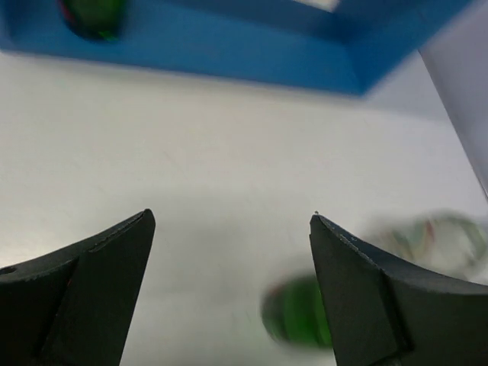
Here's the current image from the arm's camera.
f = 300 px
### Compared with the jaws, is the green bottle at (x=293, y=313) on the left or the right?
right

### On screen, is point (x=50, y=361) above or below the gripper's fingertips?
below

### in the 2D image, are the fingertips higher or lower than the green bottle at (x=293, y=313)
higher

